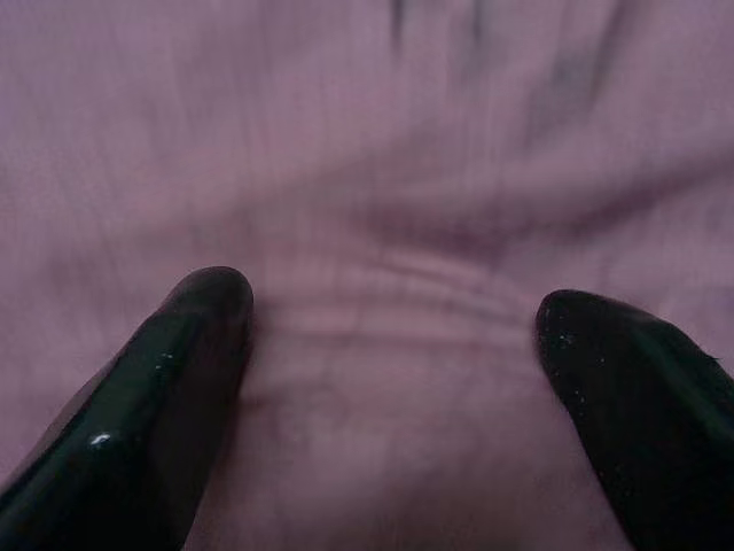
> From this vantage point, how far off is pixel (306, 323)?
4.1 inches.
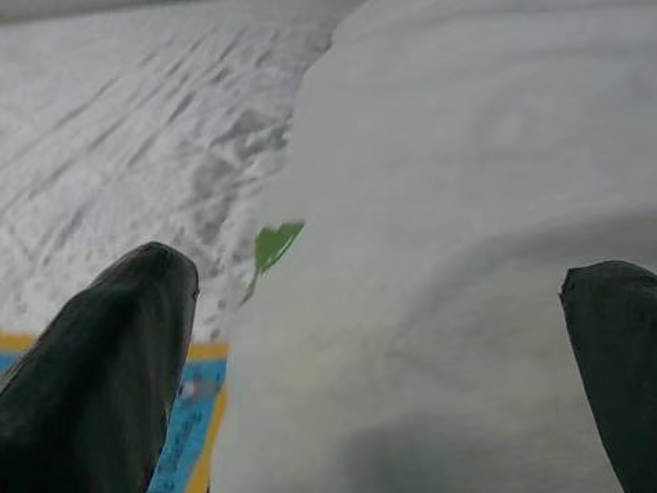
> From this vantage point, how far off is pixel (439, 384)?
4.8 inches.
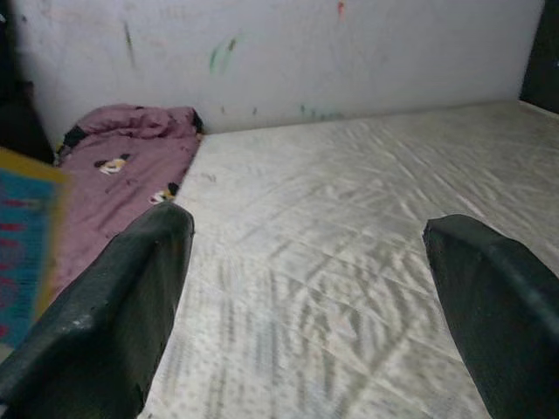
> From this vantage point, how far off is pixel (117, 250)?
2.8 inches.
